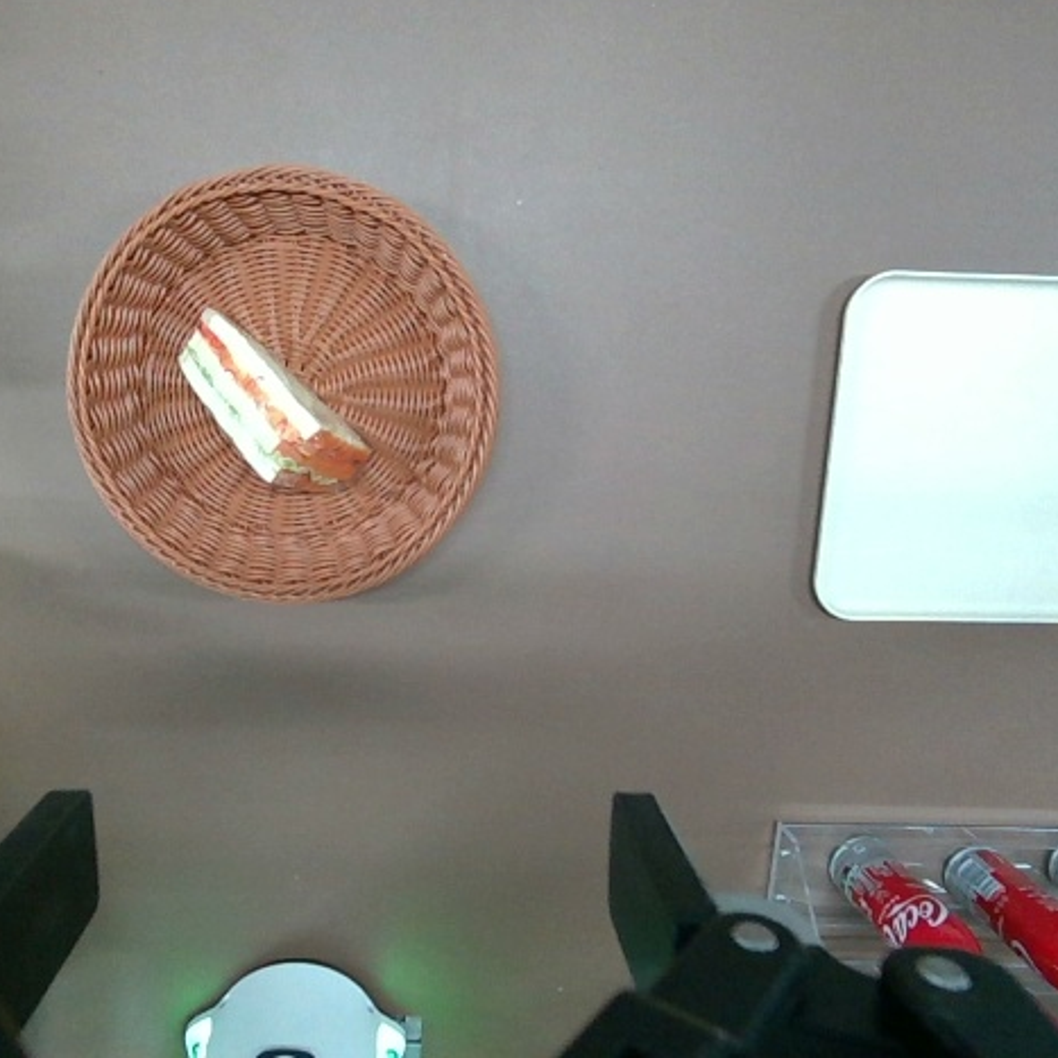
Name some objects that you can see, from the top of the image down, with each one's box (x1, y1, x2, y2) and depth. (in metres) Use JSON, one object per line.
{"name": "round wicker basket", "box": [68, 165, 498, 603], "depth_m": 0.621}
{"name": "wrapped sandwich", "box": [179, 308, 372, 492], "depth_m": 0.538}
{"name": "red soda can", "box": [829, 836, 981, 954], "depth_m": 0.653}

